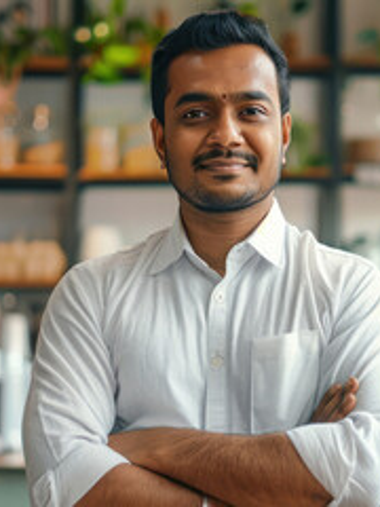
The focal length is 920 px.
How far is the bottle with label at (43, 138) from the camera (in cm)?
444.1
